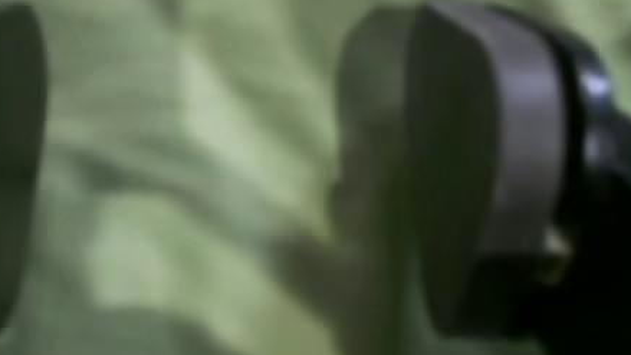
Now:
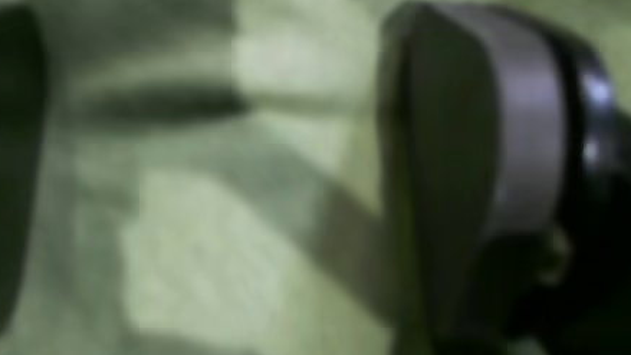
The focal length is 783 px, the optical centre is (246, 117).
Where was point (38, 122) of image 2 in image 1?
on the gripper
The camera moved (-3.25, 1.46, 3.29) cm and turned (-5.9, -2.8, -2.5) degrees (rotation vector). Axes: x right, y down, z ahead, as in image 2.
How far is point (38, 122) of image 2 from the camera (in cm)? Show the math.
Match in image 1: it moves with the camera, so can't triangulate
Depth by eye ≈ 10.6 cm
